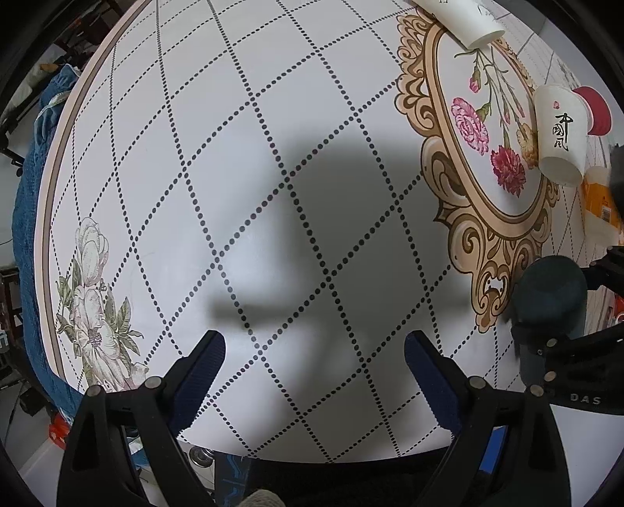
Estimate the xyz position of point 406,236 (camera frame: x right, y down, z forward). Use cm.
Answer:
(7.9, -2.3, 19.2)

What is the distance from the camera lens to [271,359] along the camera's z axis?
0.194 m

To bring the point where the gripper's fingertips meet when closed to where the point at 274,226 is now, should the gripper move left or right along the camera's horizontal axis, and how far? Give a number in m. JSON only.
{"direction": "left", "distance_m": 0.029}

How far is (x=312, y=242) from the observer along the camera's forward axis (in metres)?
0.187

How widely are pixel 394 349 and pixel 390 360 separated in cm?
1.2

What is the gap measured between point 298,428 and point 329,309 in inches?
5.38

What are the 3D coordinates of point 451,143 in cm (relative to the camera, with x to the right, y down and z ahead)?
(13.7, -12.0, 18.7)

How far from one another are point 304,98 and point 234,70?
0.078 m

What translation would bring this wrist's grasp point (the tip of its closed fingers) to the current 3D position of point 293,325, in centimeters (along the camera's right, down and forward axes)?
(-1.6, 1.6, 6.2)

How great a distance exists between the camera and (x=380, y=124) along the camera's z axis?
178mm

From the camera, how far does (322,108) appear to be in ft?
0.564

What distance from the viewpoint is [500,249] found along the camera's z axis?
20.4 centimetres

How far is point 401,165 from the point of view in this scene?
0.605 feet

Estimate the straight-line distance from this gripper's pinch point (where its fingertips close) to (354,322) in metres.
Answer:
0.075

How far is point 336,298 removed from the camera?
192mm

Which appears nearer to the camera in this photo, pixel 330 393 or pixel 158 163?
pixel 158 163

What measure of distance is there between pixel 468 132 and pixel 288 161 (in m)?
0.195

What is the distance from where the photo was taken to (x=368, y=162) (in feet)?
0.596

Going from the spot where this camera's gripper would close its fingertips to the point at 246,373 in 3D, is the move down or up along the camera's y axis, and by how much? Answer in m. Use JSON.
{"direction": "down", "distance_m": 0.064}

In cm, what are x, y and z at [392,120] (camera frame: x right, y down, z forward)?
(7.1, -12.9, 17.9)

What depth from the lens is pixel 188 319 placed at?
18.4 centimetres

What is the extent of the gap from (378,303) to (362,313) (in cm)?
1.7

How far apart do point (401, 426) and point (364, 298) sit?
0.171 m

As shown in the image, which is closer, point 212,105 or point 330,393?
point 212,105
